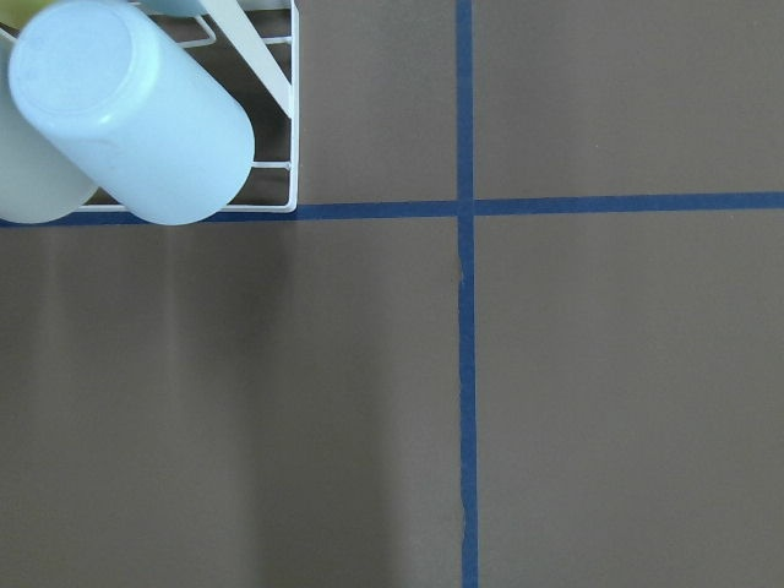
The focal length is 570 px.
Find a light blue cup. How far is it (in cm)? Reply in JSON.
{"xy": [102, 82], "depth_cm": 19.9}
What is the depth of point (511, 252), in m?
0.345
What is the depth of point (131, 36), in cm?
20.1
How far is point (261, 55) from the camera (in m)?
0.286
